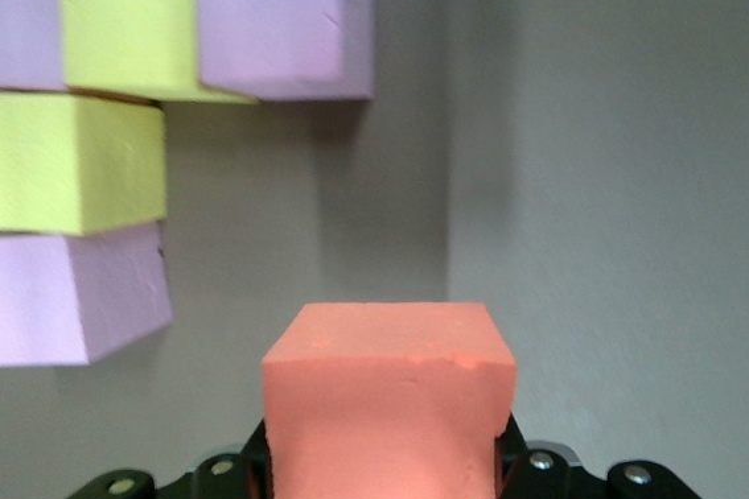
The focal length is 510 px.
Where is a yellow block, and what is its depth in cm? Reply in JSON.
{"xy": [81, 156], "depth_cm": 21.9}
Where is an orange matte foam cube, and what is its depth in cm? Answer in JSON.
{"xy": [389, 396], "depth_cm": 12.0}
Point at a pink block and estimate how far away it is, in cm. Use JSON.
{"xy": [81, 297], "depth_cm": 22.9}
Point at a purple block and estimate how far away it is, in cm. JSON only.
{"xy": [31, 33], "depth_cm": 21.4}
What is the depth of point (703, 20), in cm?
23.7
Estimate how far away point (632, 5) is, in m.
0.240
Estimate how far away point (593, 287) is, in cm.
25.8
